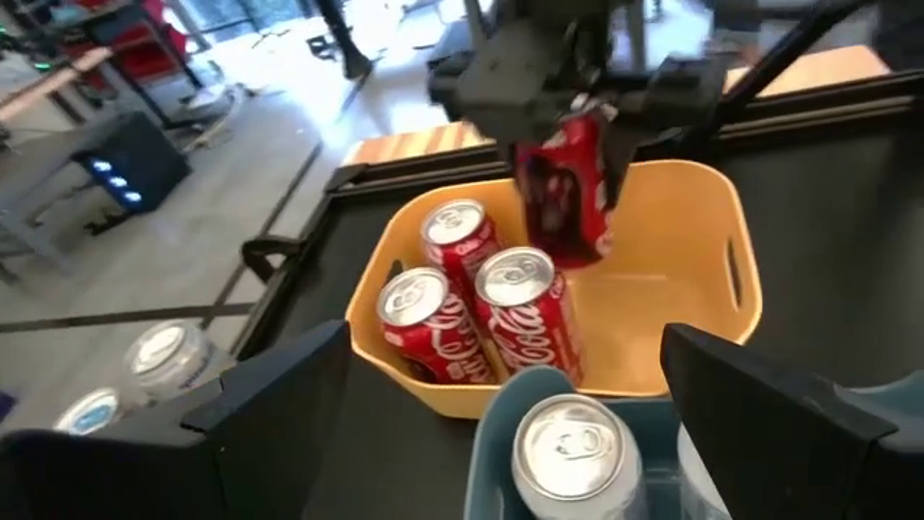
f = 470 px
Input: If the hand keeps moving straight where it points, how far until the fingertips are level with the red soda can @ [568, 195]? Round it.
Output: 20 centimeters
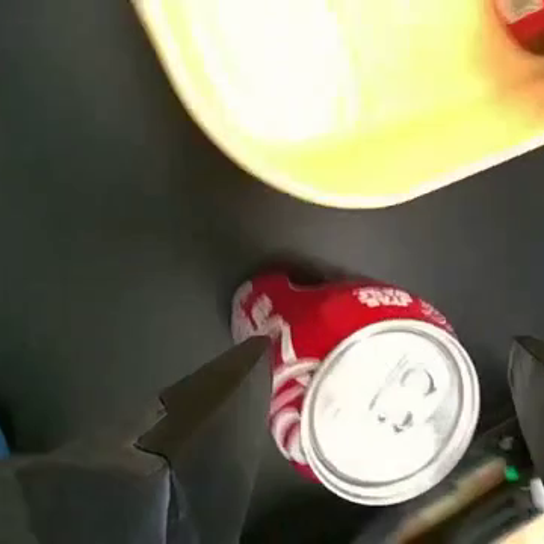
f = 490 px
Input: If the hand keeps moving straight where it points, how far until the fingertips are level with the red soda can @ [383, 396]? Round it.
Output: 3 centimeters
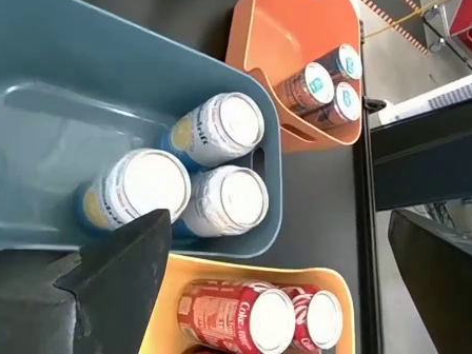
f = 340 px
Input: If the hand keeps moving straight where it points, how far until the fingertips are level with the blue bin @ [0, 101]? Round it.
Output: 21 centimeters
